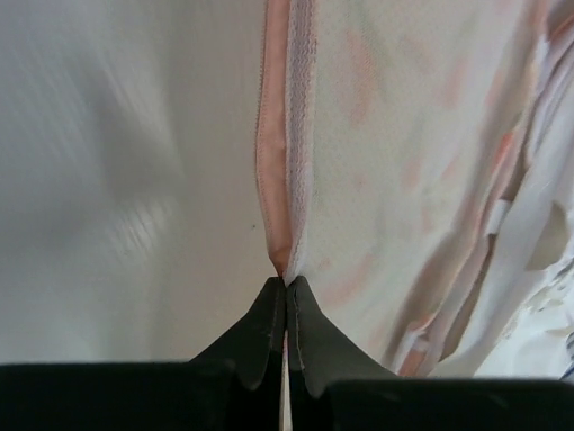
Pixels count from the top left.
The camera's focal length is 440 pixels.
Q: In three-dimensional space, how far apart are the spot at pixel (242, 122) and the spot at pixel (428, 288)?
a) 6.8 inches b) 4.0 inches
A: a
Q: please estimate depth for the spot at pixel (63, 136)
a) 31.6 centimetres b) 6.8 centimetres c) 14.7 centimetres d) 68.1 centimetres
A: c
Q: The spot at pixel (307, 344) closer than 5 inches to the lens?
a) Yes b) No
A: a
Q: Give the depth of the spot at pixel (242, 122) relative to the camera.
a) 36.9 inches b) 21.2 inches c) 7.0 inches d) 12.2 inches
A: c
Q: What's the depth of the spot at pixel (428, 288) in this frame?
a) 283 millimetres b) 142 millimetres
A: a
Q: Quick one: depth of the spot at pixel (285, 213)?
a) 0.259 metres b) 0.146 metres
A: b
